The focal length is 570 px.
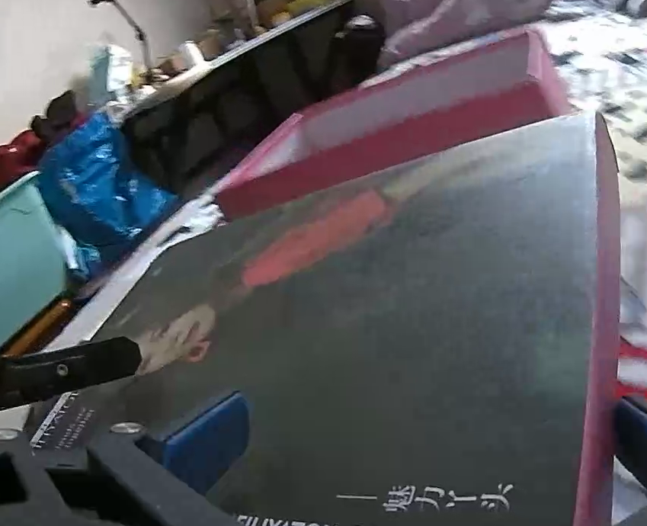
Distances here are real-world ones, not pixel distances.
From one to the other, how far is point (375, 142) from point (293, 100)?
6.630ft

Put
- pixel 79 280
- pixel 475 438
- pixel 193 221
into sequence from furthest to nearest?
pixel 79 280 > pixel 193 221 > pixel 475 438

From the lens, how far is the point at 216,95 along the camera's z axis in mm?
2237

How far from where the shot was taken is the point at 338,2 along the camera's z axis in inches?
74.64

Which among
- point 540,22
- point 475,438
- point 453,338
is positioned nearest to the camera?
point 475,438

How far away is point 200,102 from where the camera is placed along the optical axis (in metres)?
2.186

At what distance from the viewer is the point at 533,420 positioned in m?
0.103

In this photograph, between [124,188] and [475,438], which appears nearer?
[475,438]

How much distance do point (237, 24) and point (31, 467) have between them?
89.53 inches

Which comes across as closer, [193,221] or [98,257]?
[193,221]

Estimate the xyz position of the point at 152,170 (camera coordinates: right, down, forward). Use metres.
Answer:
(-0.516, -0.270, 1.623)

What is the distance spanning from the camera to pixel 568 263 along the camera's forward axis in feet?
0.434

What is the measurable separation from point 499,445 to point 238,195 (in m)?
0.372

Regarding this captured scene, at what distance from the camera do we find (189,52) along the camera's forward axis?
5.057 ft

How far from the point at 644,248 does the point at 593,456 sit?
25.7cm

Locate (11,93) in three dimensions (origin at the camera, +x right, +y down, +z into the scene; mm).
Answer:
(-1049, -540, 1604)

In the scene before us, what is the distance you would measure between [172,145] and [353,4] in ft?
2.984

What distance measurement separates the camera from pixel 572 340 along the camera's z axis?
113 mm

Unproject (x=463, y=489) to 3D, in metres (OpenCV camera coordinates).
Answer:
(0.025, 0.043, 0.098)

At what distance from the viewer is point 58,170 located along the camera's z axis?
4.251 ft

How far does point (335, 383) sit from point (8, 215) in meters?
1.297

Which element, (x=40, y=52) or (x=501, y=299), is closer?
(x=501, y=299)

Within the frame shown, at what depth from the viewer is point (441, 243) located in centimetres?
16.8
